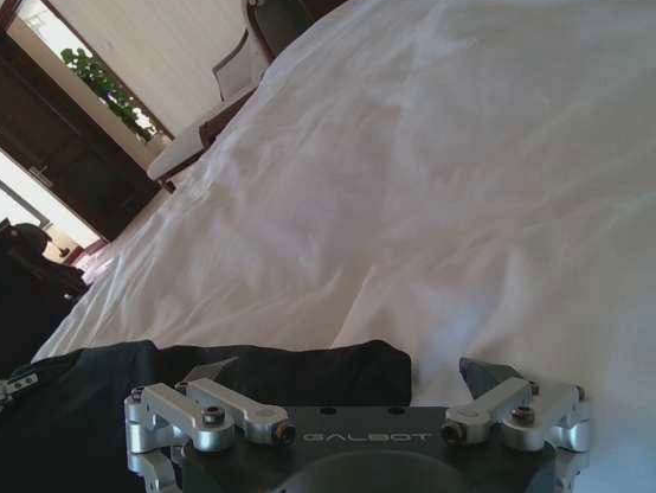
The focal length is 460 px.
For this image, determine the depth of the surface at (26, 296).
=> Maybe 3.158 m.
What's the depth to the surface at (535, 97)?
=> 0.363 m, roughly.
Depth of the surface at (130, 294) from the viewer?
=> The depth is 0.599 m.
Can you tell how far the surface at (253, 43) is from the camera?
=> Around 2.890 m.
